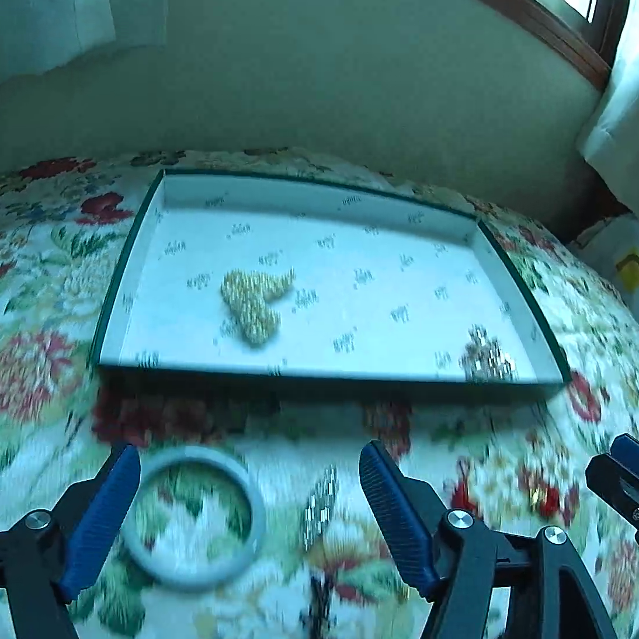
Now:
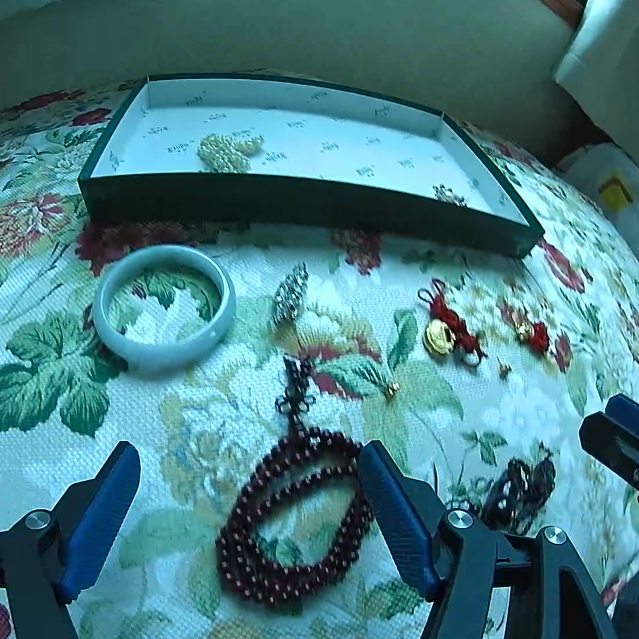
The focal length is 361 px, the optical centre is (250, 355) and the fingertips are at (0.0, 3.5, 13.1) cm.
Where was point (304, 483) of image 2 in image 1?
out of view
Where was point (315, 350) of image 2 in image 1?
[339, 561]
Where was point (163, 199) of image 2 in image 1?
[186, 384]
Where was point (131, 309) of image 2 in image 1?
[158, 517]
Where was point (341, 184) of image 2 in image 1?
[375, 381]
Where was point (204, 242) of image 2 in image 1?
[231, 431]
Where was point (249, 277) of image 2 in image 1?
[278, 480]
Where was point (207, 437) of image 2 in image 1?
out of view
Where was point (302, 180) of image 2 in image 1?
[335, 379]
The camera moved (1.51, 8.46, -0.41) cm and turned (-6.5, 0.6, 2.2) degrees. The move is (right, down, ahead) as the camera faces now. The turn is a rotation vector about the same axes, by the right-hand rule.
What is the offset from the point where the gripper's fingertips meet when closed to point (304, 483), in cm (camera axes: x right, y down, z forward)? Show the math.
In image 1: out of view, so can't triangulate
Depth ≈ 13.4 cm
Right of the camera ≈ 2.1 cm
Down from the camera ≈ 5.0 cm
Offset = (right, down, depth) - fingertips = (2.1, 5.0, 13.4) - (0.0, 3.5, 13.1) = (2.1, 1.5, 0.3) cm
Between the fingers? maybe
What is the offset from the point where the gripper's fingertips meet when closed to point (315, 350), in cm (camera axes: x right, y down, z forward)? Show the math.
In image 1: (339, 561)
Lens distortion: too large to triangulate
Depth ≈ 16.8 cm
Right of the camera = (x - centre x) * depth / focal length = (315 - 250) * 16.8 / 361 = 3.0 cm
Down from the camera = (y - centre y) * depth / focal length = (350 - 355) * 16.8 / 361 = -0.2 cm
Offset = (right, down, depth) - fingertips = (3.0, -0.2, 16.8) - (0.0, 3.5, 13.1) = (3.0, -3.7, 3.7) cm
Between the fingers? no
